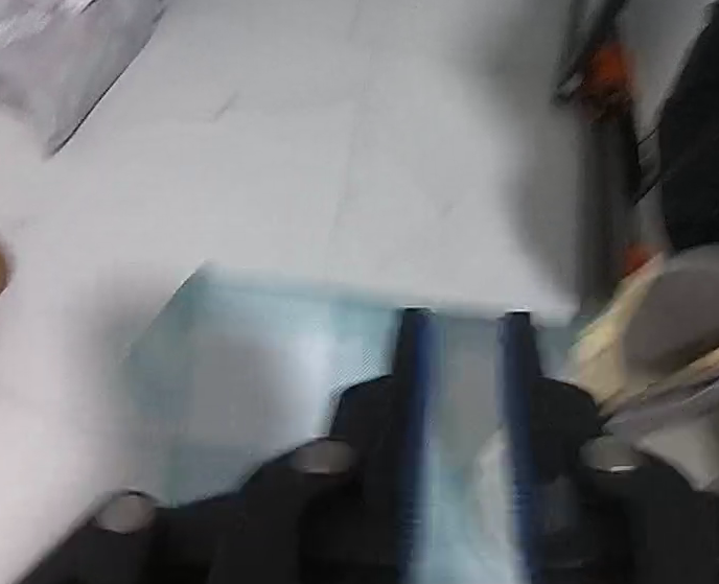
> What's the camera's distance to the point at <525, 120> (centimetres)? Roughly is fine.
109 cm.
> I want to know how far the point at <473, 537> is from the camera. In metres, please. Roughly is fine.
0.33 m.
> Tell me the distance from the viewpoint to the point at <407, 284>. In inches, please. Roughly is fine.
35 in.
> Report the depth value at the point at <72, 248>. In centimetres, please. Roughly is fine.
82 cm.
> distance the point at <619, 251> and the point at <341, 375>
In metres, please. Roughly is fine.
0.72 m.
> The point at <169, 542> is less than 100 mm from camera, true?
Yes.
